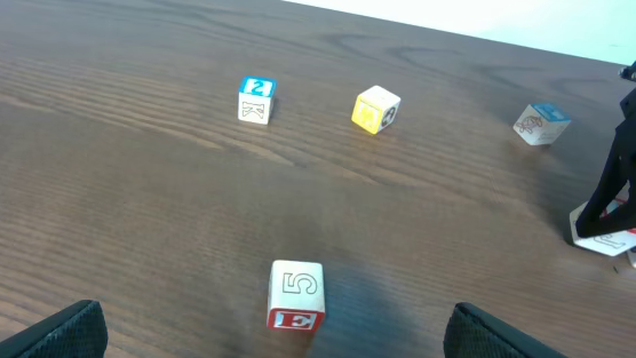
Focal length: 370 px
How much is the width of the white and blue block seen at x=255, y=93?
roughly 3.0 centimetres

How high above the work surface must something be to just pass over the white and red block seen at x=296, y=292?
roughly 3.2 centimetres

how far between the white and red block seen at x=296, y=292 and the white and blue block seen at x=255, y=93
roughly 19.0 centimetres

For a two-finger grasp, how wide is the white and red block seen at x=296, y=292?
roughly 3.0 centimetres

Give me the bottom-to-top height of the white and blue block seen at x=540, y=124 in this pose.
roughly 3.2 centimetres

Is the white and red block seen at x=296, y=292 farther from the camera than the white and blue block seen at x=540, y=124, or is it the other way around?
the white and blue block

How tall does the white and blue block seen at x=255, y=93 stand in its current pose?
roughly 3.5 centimetres

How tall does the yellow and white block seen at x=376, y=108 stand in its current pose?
roughly 3.1 centimetres

